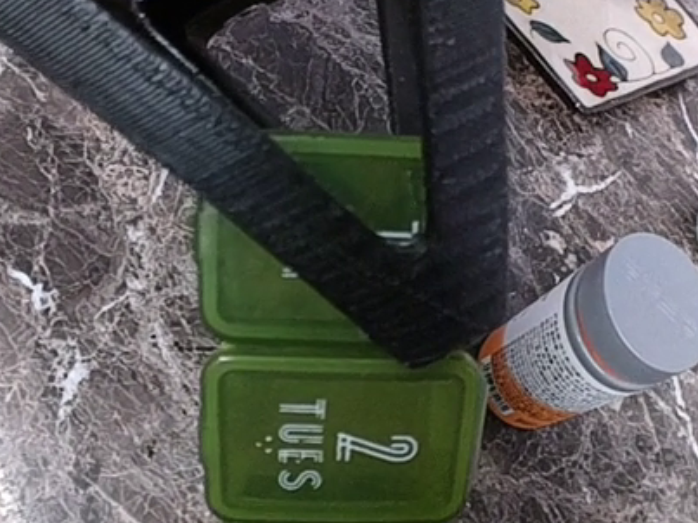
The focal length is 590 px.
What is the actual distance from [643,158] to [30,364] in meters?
0.38

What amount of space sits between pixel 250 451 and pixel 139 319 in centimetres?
18.8

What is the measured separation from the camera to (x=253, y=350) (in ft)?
0.26

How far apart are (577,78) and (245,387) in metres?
0.35

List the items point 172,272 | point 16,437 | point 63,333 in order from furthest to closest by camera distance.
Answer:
point 172,272
point 63,333
point 16,437

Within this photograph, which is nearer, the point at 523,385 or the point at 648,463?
the point at 523,385

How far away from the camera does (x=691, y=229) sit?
0.35 meters

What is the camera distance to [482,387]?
8.2 centimetres

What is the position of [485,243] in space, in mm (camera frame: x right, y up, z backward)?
(16, 2, -70)

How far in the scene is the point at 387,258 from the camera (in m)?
0.07

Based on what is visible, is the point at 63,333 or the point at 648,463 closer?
the point at 63,333

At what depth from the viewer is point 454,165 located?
0.07m

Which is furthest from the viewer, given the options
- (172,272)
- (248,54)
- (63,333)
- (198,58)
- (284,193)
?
(248,54)

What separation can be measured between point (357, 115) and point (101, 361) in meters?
0.19

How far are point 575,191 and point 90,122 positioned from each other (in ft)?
0.90

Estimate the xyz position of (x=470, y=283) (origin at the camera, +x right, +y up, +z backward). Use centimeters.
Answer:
(1.5, -0.3, -7.2)

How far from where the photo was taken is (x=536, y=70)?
37.0cm

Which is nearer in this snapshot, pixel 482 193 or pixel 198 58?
pixel 482 193

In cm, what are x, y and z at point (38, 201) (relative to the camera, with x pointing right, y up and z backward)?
(-15.0, 2.9, -26.0)

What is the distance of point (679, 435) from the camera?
0.933 ft

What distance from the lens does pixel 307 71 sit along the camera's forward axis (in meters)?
0.33

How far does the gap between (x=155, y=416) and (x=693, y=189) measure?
363mm

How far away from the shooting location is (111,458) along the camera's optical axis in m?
0.22
